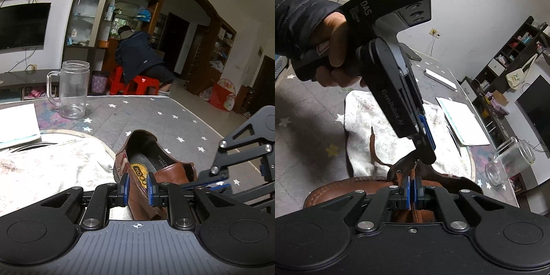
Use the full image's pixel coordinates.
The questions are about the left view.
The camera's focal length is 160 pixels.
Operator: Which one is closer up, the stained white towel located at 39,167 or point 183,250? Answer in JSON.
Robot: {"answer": "point 183,250"}
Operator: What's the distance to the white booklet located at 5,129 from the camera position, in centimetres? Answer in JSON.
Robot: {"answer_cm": 27.6}
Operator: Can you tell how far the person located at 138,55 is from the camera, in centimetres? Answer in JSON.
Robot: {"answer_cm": 166.9}
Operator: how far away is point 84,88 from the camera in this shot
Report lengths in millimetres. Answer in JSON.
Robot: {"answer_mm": 371}
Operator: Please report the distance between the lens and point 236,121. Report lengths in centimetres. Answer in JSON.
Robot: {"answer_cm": 295.6}
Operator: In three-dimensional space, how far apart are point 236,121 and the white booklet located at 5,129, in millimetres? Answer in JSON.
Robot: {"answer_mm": 3653}
